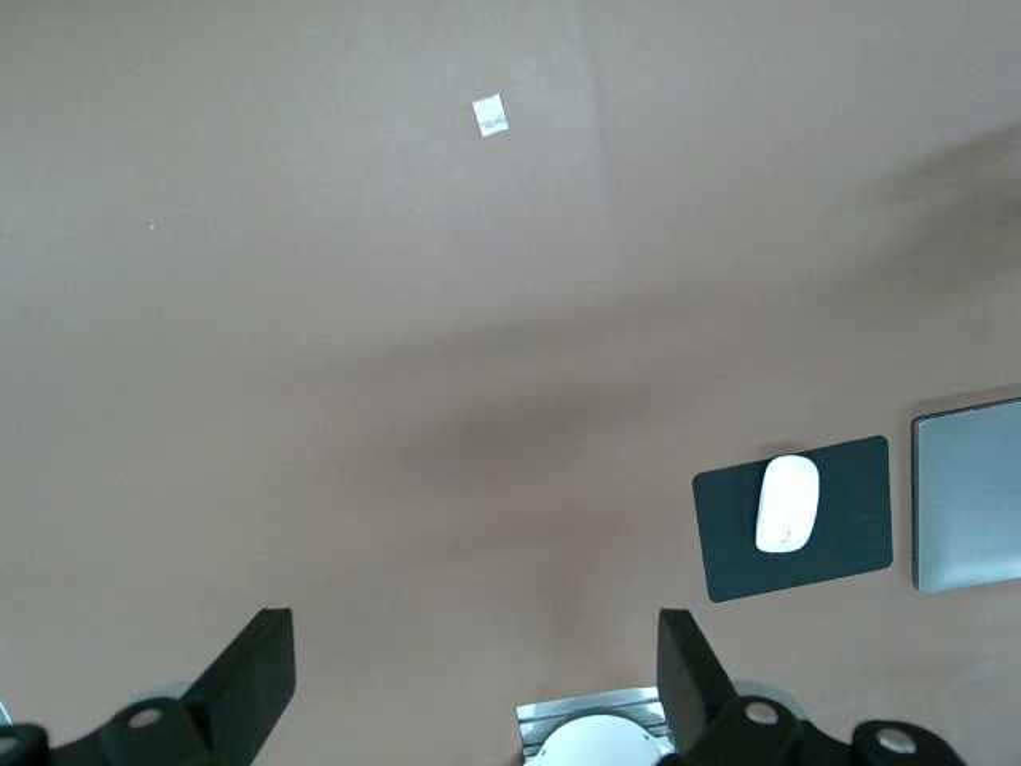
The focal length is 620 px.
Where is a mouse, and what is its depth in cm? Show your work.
Position in the image: (788, 498)
Edge pixels: (760, 501), (817, 507)
Span in pixels = sqrt((817 - 760)**2 + (507 - 501)**2) = 57 px
Actual span ~ 6.0 cm
Depth = focal length * actual span / span in pixels = 620 * 6.0 / 57 = 65.3 cm
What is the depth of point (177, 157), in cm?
54.4
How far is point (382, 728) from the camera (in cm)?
73.8
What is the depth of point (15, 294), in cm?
57.7
